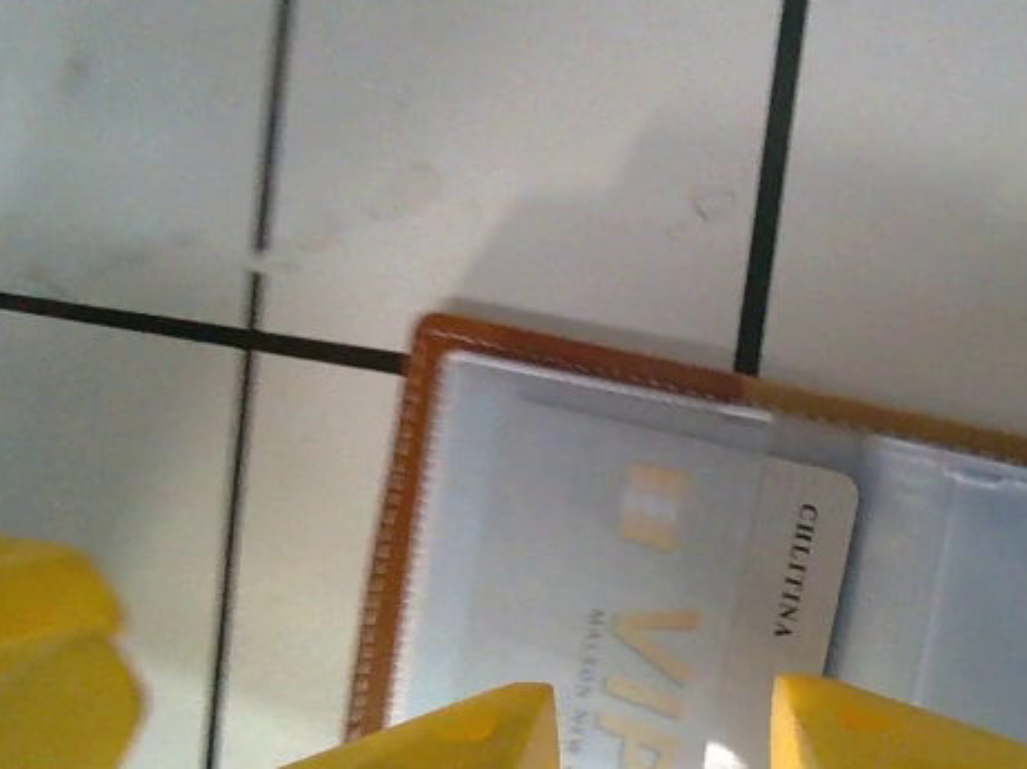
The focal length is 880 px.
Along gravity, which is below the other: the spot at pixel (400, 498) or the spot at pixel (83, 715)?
The spot at pixel (400, 498) is lower.
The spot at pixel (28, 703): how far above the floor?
It's 0.061m up.
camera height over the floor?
It's 0.120m up.
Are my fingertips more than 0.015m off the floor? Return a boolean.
True.
